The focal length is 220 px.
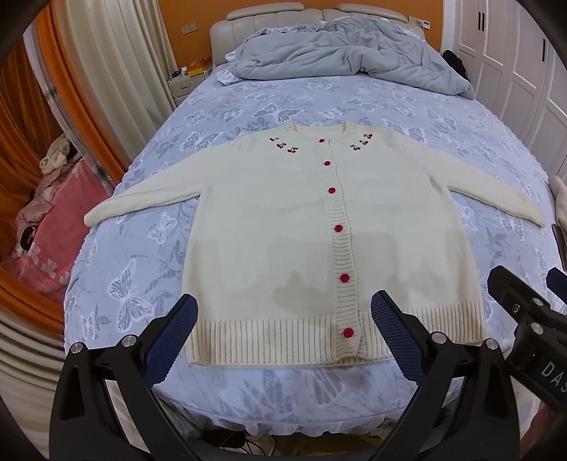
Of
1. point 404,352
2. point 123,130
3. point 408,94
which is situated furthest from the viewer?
point 123,130

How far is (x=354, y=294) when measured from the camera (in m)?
0.267

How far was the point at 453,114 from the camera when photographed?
60.0 cm

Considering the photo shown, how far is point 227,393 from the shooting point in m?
0.222

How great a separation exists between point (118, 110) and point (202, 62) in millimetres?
845

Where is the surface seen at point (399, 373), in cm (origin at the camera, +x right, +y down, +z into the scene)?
(15.3, 18.7, 21.0)

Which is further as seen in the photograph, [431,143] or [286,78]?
[286,78]

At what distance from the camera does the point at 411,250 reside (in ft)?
0.999

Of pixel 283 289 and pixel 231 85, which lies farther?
pixel 231 85

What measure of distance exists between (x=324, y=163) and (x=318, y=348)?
349 millimetres

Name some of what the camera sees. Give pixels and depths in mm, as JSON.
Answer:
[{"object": "bed", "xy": [319, 96], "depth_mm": 680}]

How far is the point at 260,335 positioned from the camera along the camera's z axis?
265 mm

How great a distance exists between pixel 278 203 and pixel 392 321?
1.060ft

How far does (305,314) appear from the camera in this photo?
27.6 centimetres

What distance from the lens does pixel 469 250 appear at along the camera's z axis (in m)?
0.272

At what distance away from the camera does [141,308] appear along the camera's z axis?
296mm

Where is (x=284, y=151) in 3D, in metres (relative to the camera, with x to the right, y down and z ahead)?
(0.003, -0.181, 0.479)

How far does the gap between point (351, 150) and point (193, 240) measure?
38.4 cm
